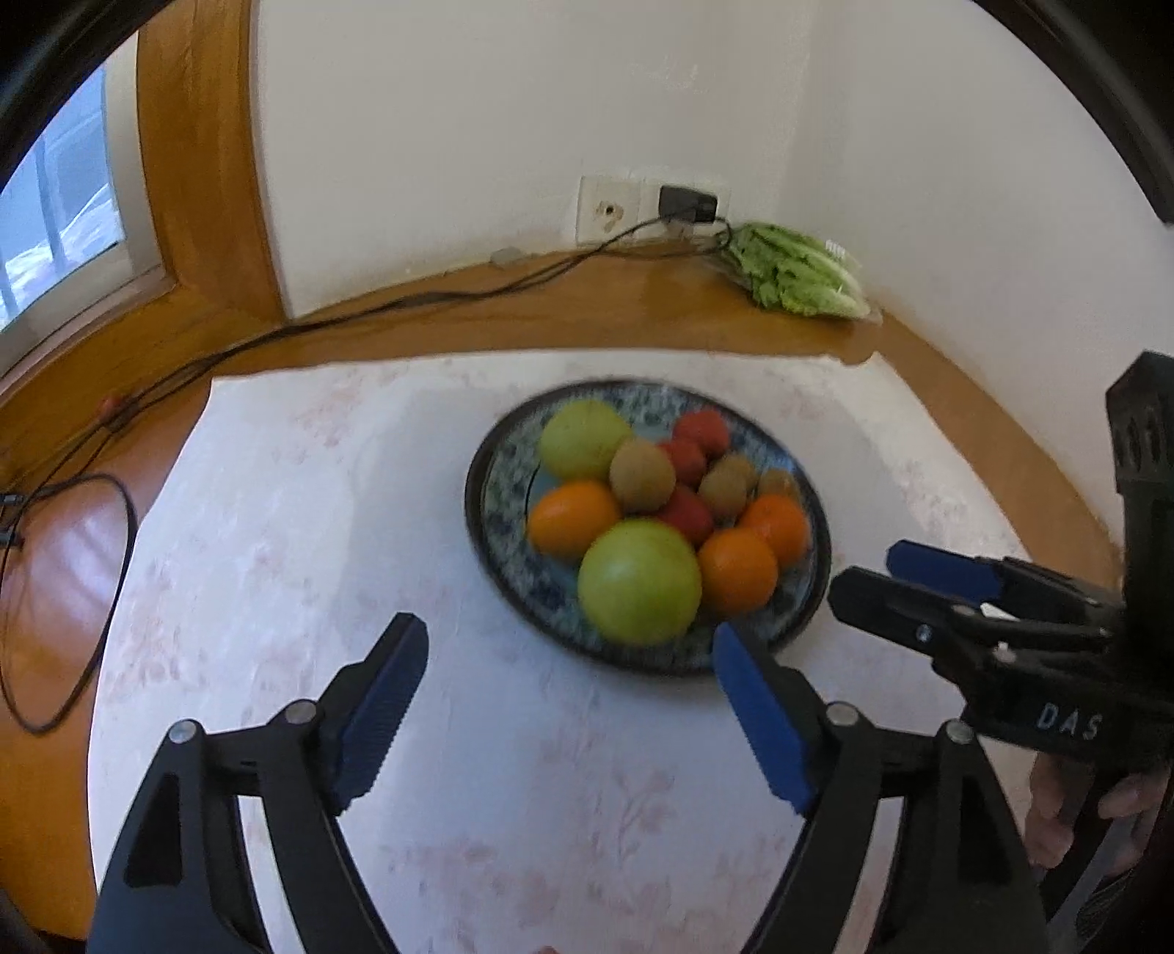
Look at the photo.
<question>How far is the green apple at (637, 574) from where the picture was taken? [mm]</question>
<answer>138 mm</answer>
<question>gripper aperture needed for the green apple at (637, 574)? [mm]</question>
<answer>41 mm</answer>
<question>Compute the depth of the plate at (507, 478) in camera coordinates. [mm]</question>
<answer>206 mm</answer>
